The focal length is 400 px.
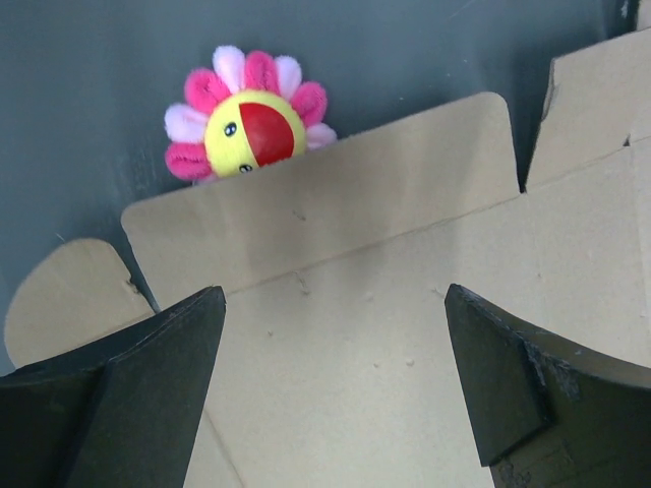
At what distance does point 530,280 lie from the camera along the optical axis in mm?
203

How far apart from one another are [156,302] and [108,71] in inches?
4.01

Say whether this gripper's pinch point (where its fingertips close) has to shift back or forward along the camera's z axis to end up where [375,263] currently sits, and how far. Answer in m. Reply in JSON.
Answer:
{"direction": "forward", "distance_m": 0.043}

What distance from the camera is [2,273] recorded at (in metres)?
0.18

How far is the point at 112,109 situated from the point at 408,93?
12.6 centimetres

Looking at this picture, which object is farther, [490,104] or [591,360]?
[490,104]

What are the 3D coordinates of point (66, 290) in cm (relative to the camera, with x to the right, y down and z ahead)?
(-11.7, 2.0, 17.4)

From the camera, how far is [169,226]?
16.6 cm

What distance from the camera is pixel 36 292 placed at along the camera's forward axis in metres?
0.17

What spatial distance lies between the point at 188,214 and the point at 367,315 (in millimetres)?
98

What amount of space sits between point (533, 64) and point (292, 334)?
16.8cm

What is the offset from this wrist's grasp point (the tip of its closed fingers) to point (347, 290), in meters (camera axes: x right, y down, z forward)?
(0.007, 0.003, 0.046)

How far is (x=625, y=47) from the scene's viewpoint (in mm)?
150

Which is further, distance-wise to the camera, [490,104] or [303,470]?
[303,470]

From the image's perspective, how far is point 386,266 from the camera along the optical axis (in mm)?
194

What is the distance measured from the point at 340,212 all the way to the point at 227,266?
0.06 m

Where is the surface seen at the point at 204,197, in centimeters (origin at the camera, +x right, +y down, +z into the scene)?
(-5.0, -1.9, 15.7)

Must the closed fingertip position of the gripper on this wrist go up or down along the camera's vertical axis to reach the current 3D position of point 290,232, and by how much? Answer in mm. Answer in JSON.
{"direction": "up", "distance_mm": 25}

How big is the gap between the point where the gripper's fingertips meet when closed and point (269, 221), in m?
0.05

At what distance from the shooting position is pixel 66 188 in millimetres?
171

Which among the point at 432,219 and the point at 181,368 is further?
the point at 432,219

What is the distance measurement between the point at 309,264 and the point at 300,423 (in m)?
0.09

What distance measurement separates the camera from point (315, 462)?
21.9 cm

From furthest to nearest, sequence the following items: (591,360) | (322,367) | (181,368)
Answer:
(322,367) → (181,368) → (591,360)

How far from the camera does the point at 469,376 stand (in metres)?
0.12

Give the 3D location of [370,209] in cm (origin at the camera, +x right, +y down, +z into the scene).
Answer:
(1.9, -1.6, 18.5)

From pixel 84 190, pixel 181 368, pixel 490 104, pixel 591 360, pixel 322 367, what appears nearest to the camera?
pixel 591 360
